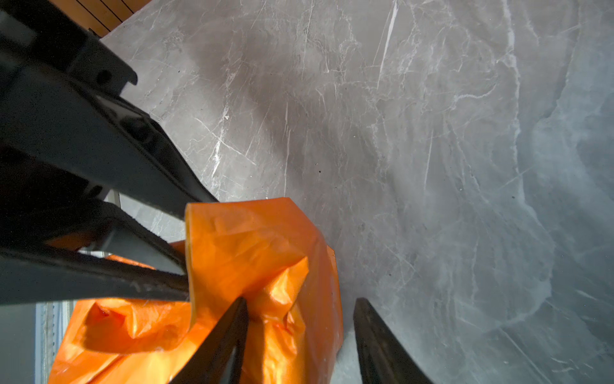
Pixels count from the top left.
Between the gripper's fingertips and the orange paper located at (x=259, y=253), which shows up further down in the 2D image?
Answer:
the gripper's fingertips
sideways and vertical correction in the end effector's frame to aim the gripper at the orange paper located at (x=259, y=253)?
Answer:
left: 1.9 centimetres, up: 2.1 centimetres
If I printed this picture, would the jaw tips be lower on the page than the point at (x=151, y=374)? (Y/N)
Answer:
N
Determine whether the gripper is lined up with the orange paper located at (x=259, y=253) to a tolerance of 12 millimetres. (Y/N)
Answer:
N
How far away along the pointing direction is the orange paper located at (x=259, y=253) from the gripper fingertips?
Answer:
1.0 centimetres
